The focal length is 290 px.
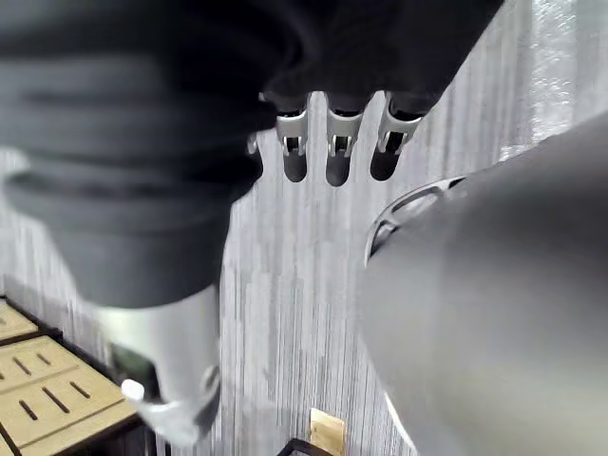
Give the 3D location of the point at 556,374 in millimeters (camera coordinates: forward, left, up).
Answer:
(101, -92, -48)

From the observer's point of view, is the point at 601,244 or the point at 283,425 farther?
the point at 283,425

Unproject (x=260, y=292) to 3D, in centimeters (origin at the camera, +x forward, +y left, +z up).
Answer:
(84.7, 10.5, -15.6)

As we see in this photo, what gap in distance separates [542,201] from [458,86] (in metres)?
0.539

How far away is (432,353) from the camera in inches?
6.24

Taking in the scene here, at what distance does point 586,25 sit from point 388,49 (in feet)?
2.105

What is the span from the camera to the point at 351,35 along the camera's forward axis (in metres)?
0.064

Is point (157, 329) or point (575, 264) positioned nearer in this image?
point (157, 329)

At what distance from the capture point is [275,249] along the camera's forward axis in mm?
807

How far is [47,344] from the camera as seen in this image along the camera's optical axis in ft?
4.543

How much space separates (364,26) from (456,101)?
60.7 centimetres

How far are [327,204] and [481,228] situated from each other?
577 mm

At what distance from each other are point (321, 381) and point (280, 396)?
0.514 ft

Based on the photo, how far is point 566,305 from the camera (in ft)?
0.331

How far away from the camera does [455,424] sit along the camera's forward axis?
14.4 centimetres

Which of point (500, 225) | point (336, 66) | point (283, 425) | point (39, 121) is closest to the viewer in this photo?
point (39, 121)

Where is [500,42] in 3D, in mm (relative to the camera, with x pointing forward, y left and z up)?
(501, -360, 348)

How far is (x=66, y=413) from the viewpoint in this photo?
1077mm

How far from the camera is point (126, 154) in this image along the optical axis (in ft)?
0.154

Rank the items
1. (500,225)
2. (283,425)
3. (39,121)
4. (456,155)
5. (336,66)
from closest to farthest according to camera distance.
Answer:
(39,121) → (336,66) → (500,225) → (456,155) → (283,425)

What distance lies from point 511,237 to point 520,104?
1.720 ft

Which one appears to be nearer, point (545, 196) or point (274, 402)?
point (545, 196)

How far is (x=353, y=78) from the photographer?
0.257 feet
